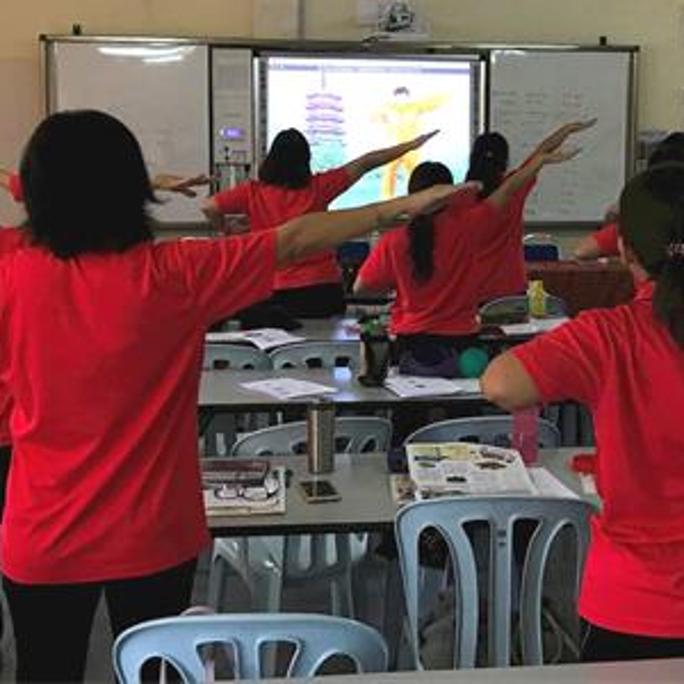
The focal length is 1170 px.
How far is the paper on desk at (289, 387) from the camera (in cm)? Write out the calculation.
Opposite edges: (243, 388), (337, 389)
Physical span ≈ 30.0 cm
Apparent span = √((337 − 243)² + (389 − 388)²) = 94 px
Depth = focal length × physical span / apparent span = 1170 × 30.0 / 94 = 373.4 cm
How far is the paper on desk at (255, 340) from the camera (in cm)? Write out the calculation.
Opposite edges: (205, 339), (305, 339)
Physical span ≈ 39.4 cm
Apparent span = 305 − 205 = 100 px
Depth = focal length × physical span / apparent span = 1170 × 39.4 / 100 = 461.0 cm
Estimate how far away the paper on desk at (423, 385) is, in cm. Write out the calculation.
Opposite edges: (385, 387), (461, 387)
Physical span ≈ 24.3 cm
Apparent span = 461 − 385 = 76 px
Depth = focal length × physical span / apparent span = 1170 × 24.3 / 76 = 374.1 cm
